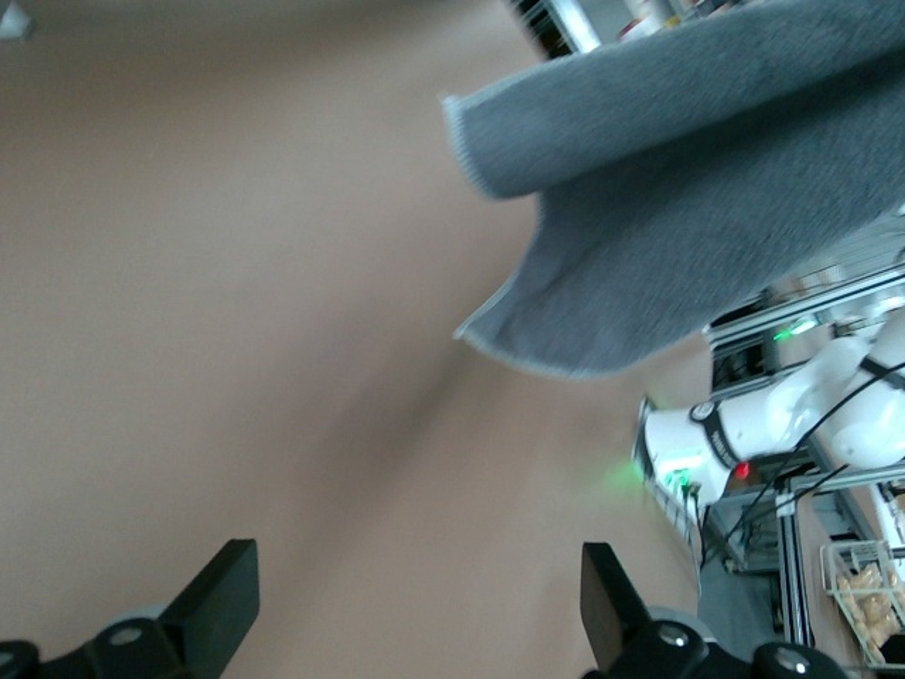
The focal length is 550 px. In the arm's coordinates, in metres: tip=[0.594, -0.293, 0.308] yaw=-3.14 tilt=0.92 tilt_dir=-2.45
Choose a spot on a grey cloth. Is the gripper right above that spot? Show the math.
Grey cloth: pixel (717, 180)
Spot straight below the gripper: (113, 584)
Gap right in the image ≈ 0.060 m
Gap up in the image ≈ 0.123 m
Image right, in the arm's axes = (cos(yaw), sin(yaw)) = (cos(-3.14), sin(-3.14)) = (-1.000, -0.002)
Image up, in the arm's axes = (-sin(yaw), cos(yaw)) = (0.002, -1.000)
Move = gap right * image right + gap up * image up = 0.060 * (-1.000, -0.002) + 0.123 * (0.002, -1.000) = (-0.060, -0.123) m
New position = tip + move = (0.594, -0.293) + (-0.060, -0.123) = (0.534, -0.416) m
Distance to move = sqrt((-0.060)^2 + (-0.123)^2) = 0.137 m
Lined up (within 0.02 m)? 0.137 >= 0.02, so no
